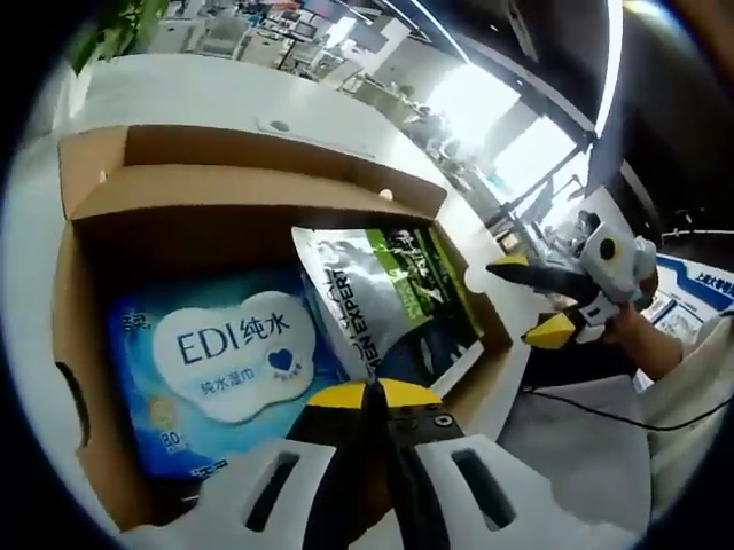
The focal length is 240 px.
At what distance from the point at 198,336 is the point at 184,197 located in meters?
0.075

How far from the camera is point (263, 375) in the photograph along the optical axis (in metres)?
0.118

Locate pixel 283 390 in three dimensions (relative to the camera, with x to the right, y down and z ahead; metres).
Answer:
(-0.053, 0.067, 0.120)

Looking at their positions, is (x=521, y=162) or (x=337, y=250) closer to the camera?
(x=337, y=250)

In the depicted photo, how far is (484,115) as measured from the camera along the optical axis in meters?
3.876

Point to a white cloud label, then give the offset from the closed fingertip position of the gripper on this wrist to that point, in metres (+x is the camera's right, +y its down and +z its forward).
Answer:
(224,367), offset (-0.080, 0.001, -0.019)

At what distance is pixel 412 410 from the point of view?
7.4 cm

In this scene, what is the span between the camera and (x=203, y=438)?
0.241ft

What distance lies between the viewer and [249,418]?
9.7cm

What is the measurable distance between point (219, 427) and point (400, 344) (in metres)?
0.116

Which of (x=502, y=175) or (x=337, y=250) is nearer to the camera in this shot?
(x=337, y=250)

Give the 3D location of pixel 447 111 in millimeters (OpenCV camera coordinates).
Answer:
(1555, -3493, 4227)

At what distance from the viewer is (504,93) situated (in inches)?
136.56

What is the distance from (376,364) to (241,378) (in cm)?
7.7

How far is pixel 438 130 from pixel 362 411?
4.646 metres

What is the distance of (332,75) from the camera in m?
1.771

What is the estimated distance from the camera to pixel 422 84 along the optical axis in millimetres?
4277

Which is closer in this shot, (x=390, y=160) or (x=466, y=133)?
(x=390, y=160)
